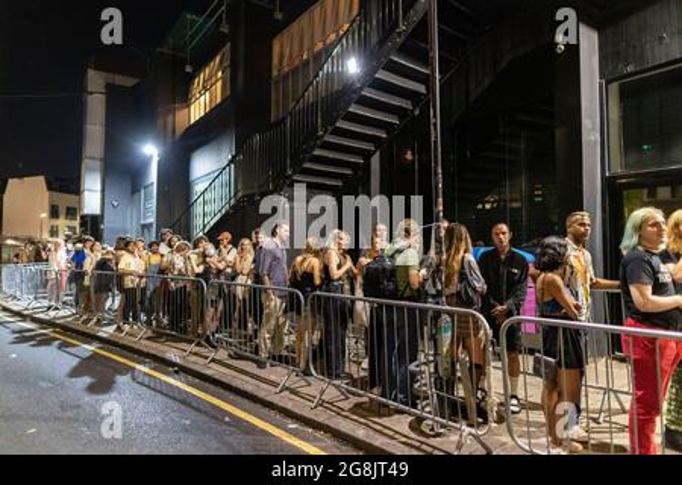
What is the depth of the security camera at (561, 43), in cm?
702.3
